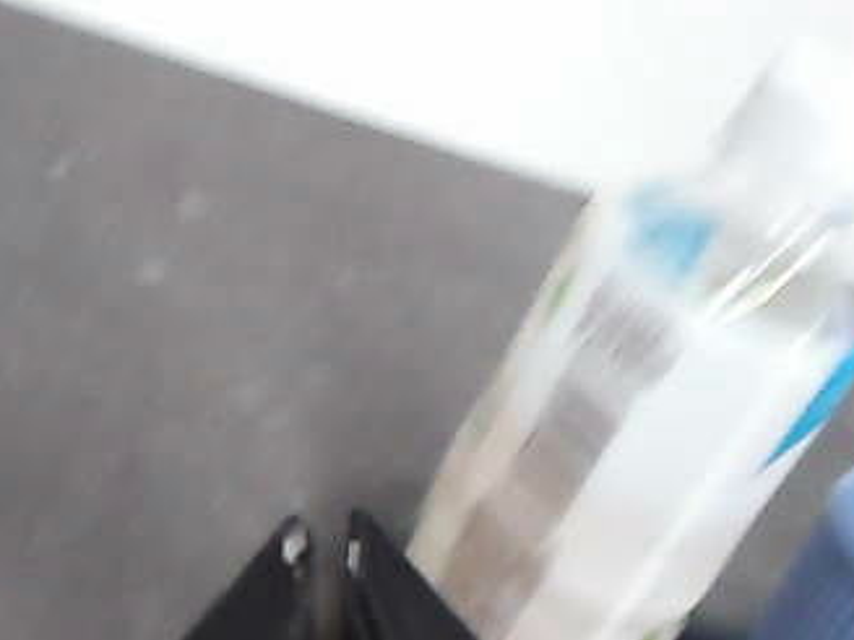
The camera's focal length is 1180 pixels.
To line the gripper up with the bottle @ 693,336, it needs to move 6.7 cm right.
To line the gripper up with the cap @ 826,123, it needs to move 9.1 cm right.
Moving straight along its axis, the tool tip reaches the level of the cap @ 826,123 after 11.1 cm.
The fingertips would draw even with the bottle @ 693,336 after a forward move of 9.9 cm.
